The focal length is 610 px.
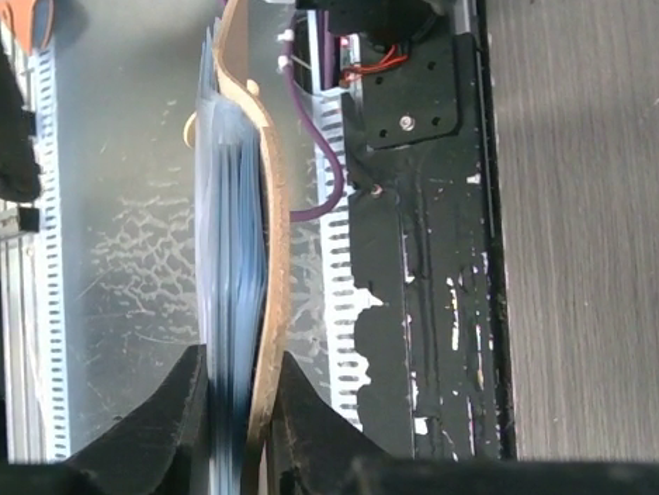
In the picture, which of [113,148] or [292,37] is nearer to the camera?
[292,37]

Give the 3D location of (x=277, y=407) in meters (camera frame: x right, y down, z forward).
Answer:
(-0.009, 0.027, 0.103)

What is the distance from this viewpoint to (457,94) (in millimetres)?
438

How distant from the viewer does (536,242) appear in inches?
16.31

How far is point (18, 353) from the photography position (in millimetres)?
689

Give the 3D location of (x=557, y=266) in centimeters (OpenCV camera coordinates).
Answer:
(14.3, 1.3, 40.7)

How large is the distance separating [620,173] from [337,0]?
0.652 ft

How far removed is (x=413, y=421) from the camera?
0.446 metres

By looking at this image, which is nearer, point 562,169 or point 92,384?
point 562,169

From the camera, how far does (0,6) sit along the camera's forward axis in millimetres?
676

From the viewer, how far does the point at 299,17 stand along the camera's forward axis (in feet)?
1.687

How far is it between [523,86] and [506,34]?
0.038 meters

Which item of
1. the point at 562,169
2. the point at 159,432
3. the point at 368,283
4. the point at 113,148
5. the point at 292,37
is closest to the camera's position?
the point at 159,432

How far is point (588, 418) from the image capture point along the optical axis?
1.289 feet

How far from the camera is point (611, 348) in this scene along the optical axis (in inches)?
15.34

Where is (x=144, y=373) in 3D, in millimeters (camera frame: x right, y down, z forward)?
(-184, 125, 581)

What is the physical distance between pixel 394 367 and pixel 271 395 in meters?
0.359

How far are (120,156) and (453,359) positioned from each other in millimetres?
390

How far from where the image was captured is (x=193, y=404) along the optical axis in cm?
9.8

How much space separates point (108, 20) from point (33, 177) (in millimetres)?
608

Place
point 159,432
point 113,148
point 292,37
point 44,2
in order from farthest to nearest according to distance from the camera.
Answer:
point 44,2, point 113,148, point 292,37, point 159,432

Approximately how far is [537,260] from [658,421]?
116mm

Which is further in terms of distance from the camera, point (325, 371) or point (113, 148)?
point (113, 148)
